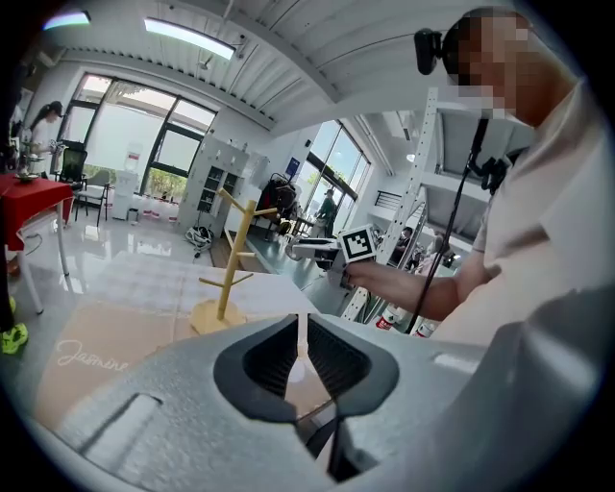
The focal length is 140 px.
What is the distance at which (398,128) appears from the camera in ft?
10.89

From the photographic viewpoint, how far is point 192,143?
218.4cm

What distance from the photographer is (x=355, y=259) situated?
293 millimetres

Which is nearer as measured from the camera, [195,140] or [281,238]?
[195,140]

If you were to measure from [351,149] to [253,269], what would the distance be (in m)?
5.03

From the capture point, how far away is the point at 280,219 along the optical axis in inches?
130.62

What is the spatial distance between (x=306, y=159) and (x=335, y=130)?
1.62 m

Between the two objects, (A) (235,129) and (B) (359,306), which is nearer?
(B) (359,306)

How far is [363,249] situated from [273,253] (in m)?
2.56

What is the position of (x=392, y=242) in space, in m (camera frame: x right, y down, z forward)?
(0.316, -0.004, 0.479)

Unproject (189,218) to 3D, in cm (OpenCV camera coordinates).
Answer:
(-212.8, -46.5, 225.1)

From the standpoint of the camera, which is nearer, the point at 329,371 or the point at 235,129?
the point at 329,371

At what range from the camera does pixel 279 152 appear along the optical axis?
10.198 feet

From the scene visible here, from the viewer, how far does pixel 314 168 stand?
406.2 cm

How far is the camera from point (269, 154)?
2.99 meters

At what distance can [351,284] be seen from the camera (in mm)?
336

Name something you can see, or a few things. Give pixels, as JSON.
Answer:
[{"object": "tree", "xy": [226, 272]}]

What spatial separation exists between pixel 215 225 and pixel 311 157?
313.3 centimetres
